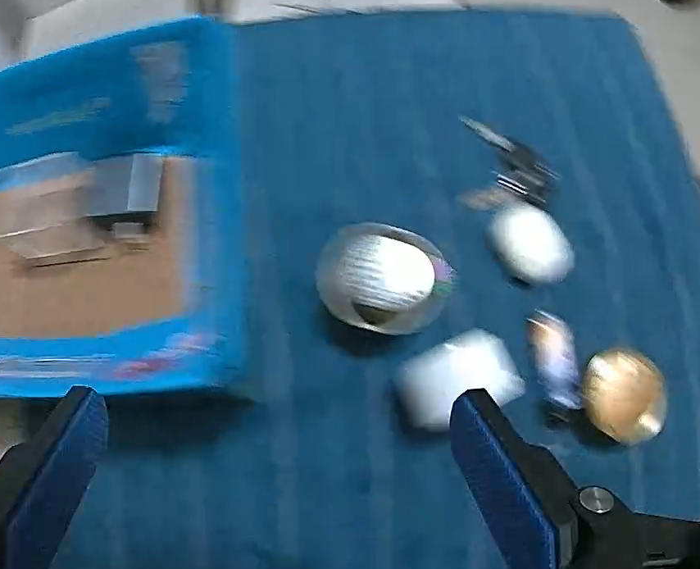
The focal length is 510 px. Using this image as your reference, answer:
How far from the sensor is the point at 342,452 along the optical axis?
33.1 cm

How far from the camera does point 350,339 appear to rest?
350 mm

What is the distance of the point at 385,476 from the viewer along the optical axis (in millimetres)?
326

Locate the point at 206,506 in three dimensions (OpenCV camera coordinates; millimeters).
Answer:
(-97, 159, 323)

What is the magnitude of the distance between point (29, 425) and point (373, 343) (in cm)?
28.2

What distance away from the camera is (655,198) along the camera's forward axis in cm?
36.8

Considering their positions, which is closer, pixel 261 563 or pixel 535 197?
pixel 261 563

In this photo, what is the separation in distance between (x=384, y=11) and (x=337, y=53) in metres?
0.068

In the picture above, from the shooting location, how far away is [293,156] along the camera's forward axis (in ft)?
1.271

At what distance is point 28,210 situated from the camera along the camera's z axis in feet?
1.252

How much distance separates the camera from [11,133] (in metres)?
0.346

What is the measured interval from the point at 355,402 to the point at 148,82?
0.906 ft

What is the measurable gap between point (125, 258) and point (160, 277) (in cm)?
3.7

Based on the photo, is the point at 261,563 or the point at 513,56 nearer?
the point at 261,563

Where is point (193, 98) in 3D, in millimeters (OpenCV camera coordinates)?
(-115, -140, 347)

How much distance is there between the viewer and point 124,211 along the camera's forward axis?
1.127ft

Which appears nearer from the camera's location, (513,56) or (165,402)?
(165,402)

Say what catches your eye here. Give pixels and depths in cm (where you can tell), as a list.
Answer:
- clear plastic box (52, 217)
- white cup (457, 377)
- metal strainer bowl (379, 279): 31.3 cm
- white case (526, 242): 34.7 cm
- open blue cardboard box (215, 193)
